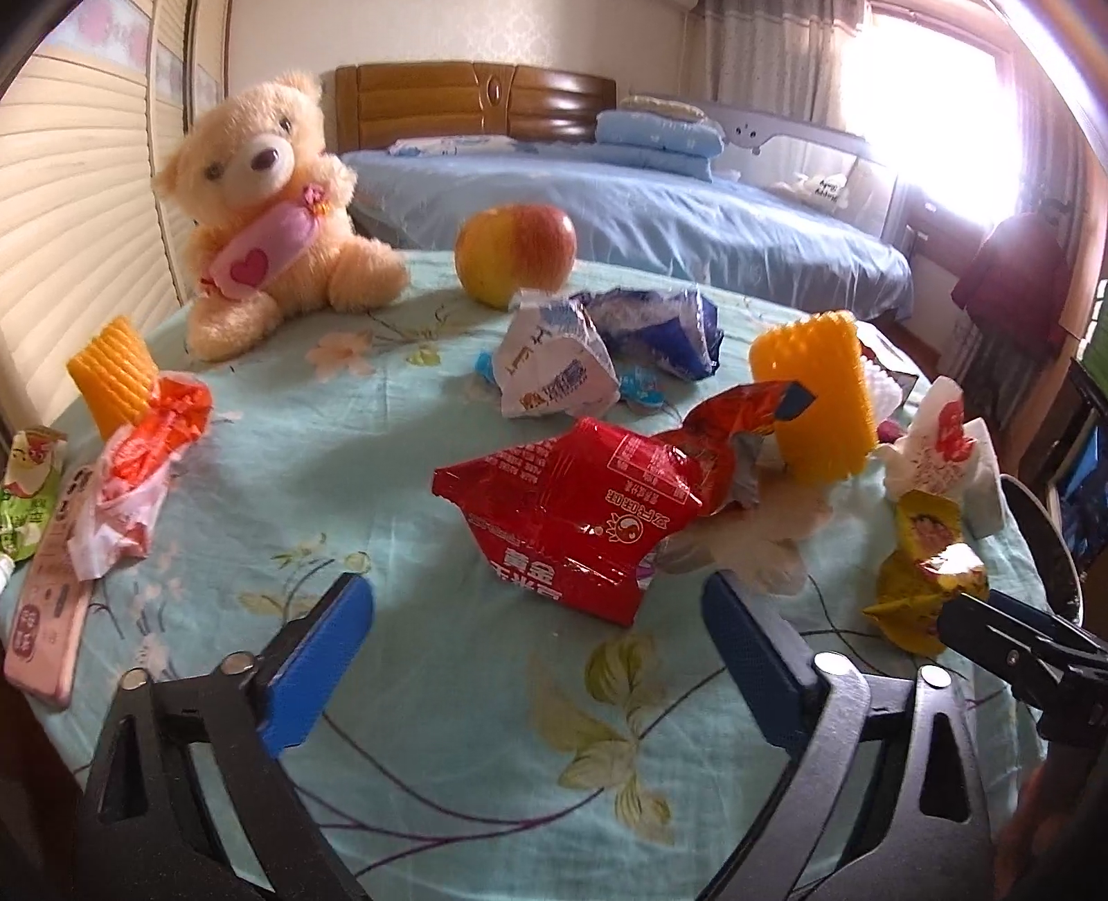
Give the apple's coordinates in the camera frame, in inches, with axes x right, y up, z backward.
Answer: -0.6, 5.6, -10.7
